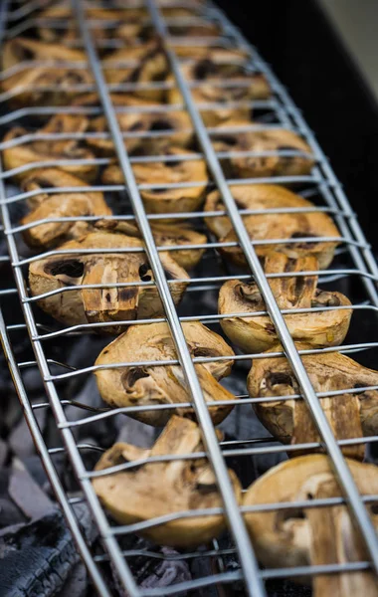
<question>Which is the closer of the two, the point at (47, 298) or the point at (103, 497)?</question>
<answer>point at (103, 497)</answer>
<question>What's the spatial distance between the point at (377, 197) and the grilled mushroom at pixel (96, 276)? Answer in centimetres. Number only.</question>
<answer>14.1</answer>
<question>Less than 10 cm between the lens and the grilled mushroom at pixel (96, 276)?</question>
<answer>nope</answer>
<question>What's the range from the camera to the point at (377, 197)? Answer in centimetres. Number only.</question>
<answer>41.4</answer>
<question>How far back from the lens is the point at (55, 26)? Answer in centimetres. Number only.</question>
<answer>47.3</answer>
